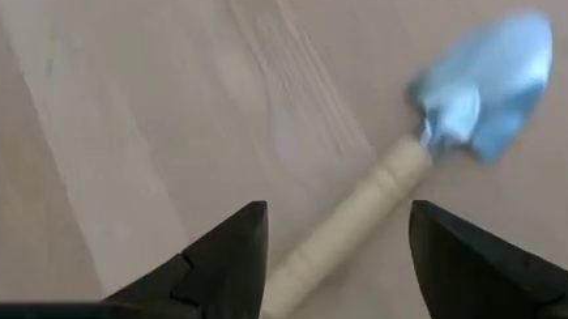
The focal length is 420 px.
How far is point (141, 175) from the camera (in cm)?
20.7
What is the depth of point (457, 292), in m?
0.078
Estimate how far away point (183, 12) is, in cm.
22.0
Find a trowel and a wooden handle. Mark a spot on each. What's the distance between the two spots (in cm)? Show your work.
Trowel: pixel (474, 96), depth ≈ 18.3 cm
Wooden handle: pixel (338, 235), depth ≈ 18.2 cm
Offset in the image plane ≈ 8.5 cm
Depth offset = 18.3 − 18.2 = 0.1 cm
Distance = √(offset in the image plane² + depth offset²) = √(8.5² + 0.1²) = 8.5 cm
